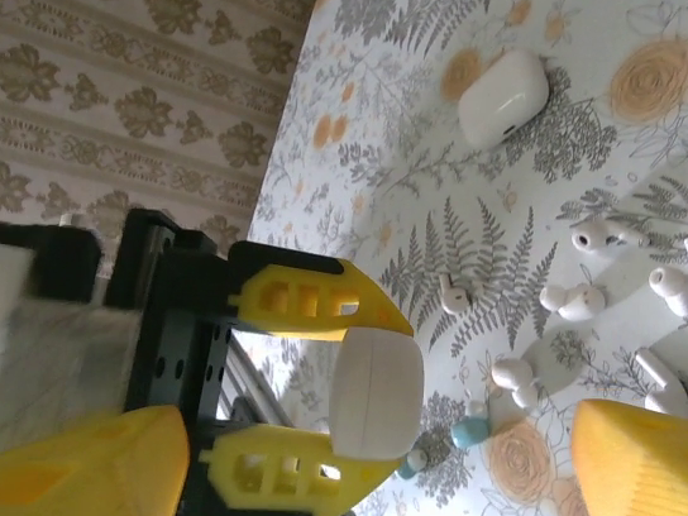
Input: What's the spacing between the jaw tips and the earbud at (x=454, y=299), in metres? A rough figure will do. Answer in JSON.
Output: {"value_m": 0.21}
